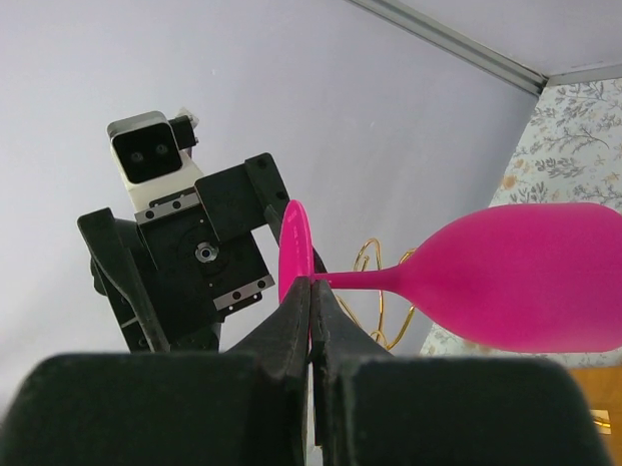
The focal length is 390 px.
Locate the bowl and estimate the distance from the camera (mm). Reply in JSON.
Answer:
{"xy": [536, 276], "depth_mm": 165}

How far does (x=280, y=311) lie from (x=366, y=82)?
0.71 meters

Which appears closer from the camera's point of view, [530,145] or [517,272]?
[517,272]

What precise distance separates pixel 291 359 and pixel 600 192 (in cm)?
65.2

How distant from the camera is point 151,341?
19.7 cm

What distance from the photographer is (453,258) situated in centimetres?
18.4

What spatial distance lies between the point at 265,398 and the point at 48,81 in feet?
2.60

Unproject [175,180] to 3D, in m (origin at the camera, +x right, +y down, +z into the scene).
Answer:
(-0.101, -0.039, 0.294)

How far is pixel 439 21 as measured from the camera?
0.70 meters

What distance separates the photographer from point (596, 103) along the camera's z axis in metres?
0.62

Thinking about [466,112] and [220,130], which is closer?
[220,130]

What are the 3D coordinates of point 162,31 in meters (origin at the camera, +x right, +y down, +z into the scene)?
(-0.250, -0.339, 0.659)

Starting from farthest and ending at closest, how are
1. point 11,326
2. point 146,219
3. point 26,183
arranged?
1. point 11,326
2. point 26,183
3. point 146,219

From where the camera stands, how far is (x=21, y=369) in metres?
0.77

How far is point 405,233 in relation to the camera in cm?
83.1

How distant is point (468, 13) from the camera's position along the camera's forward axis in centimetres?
63.5

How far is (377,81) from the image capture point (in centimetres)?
74.0

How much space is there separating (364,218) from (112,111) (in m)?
0.51
